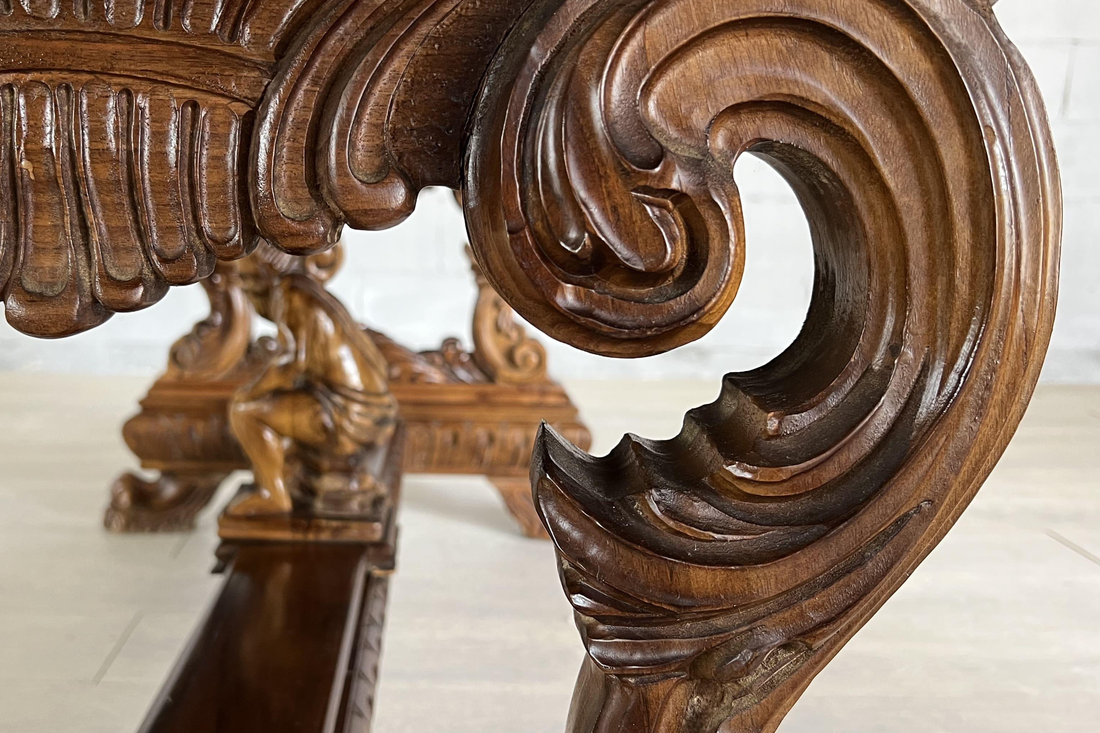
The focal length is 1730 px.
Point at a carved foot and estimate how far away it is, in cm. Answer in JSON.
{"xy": [159, 502], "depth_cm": 212.0}
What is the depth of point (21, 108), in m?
1.06
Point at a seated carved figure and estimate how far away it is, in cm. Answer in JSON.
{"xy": [312, 397], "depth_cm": 187.6}
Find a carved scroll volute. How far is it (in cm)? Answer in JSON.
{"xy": [502, 336], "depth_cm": 224.1}
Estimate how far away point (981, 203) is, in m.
1.05
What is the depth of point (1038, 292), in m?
1.06
